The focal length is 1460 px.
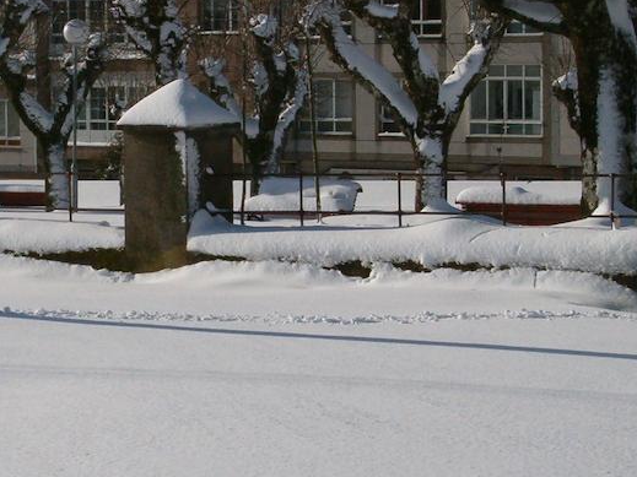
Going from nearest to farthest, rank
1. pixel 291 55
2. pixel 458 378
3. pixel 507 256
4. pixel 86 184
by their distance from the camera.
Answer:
pixel 458 378 → pixel 507 256 → pixel 291 55 → pixel 86 184

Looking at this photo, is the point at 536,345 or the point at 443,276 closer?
the point at 536,345

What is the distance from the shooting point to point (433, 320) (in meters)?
10.7

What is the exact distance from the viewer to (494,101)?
44047 mm

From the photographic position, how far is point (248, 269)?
13816mm

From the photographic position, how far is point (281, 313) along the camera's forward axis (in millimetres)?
11496

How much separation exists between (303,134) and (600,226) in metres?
32.4

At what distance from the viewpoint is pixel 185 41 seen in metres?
25.9

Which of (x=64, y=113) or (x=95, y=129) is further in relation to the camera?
(x=95, y=129)

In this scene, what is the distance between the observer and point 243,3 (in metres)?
35.3

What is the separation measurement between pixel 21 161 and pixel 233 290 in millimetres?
37676

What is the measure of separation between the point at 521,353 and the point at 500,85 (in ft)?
117

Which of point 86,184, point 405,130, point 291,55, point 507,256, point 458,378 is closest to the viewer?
point 458,378

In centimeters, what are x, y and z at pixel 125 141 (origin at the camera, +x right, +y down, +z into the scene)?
(-190, -95, 1432)

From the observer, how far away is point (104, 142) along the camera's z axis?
4771 cm

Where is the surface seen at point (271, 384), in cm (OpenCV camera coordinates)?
(-25, 78, 789)

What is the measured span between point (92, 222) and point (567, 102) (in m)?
11.4

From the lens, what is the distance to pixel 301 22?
26.6 meters

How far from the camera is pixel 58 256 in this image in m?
14.7

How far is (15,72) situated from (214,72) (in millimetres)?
4236

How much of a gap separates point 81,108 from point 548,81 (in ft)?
46.9

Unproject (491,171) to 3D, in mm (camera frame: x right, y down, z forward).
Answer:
(5060, -1978, 42821)

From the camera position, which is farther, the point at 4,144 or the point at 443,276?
the point at 4,144
